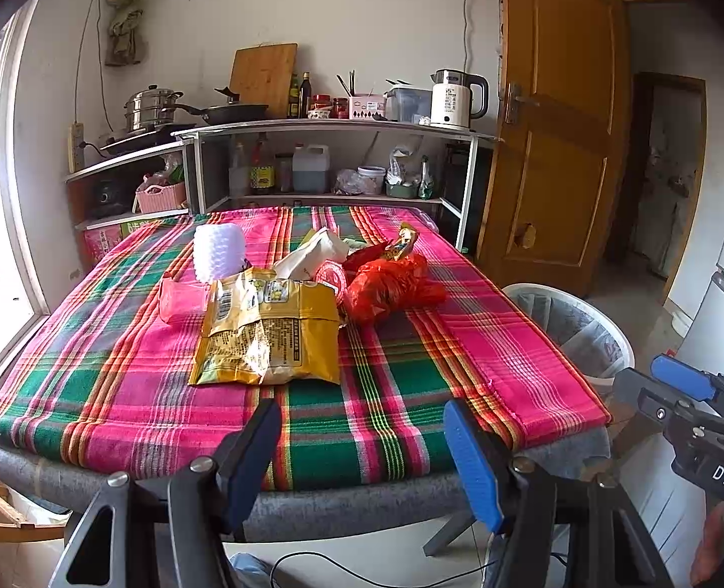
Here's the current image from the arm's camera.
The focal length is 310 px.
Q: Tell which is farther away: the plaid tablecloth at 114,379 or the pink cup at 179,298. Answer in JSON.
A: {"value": "pink cup"}
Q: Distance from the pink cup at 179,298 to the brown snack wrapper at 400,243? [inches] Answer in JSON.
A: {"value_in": 9.9}
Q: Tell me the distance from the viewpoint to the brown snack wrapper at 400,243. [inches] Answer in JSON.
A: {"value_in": 14.4}
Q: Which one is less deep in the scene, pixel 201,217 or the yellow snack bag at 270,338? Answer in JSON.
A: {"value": "yellow snack bag at 270,338"}
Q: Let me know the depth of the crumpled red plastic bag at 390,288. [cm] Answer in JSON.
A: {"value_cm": 25.7}
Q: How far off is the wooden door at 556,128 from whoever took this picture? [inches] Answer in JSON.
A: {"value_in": 38.7}
